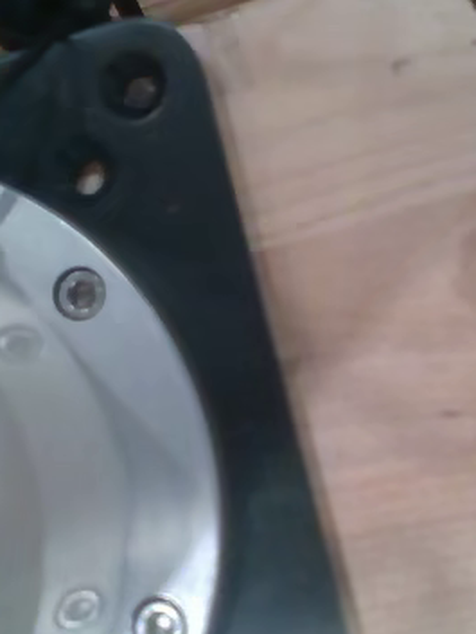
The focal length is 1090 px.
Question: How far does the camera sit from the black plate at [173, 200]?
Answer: 0.186 m

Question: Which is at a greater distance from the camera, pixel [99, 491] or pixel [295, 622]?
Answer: pixel [295, 622]

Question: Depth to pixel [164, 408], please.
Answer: 0.165 m

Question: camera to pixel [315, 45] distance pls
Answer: 0.188 m

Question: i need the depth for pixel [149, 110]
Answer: 0.188 m

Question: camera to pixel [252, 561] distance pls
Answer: 0.169 m

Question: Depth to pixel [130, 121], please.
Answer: 0.188 m

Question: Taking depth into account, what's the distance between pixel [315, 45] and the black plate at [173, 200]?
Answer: 0.036 m

